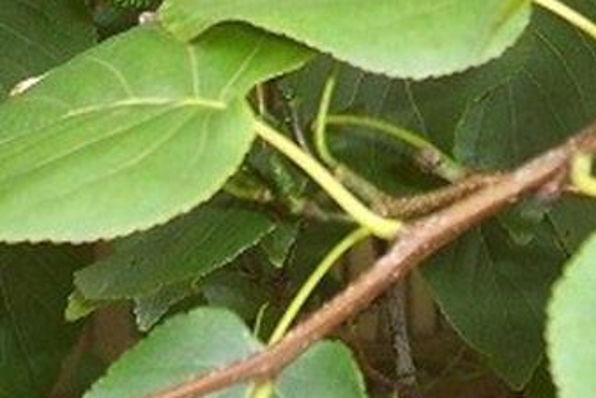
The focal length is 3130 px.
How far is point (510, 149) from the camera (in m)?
0.619
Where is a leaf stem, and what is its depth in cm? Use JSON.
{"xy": [328, 183], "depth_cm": 44.4}
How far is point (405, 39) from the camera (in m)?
0.440
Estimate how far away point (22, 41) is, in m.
0.656
